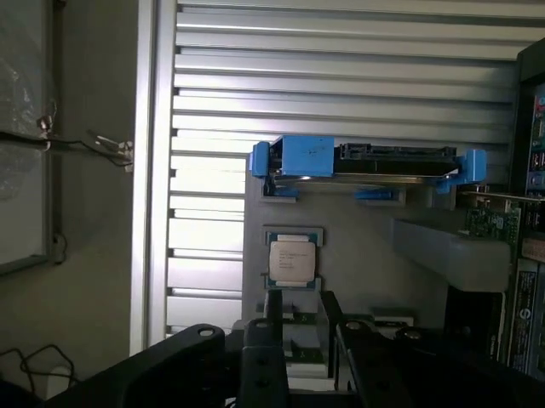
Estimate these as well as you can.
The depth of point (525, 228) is 11.9 inches.
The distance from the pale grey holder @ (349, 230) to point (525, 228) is 6.2 inches.
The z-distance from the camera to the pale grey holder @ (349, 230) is 12.7 inches.
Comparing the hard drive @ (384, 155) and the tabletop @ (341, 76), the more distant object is the tabletop.
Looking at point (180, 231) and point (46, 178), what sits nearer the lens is point (180, 231).
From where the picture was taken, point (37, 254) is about 42.1 inches away.
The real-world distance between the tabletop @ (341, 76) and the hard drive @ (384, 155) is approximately 7.2 inches.
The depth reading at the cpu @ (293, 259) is 12.2 inches.
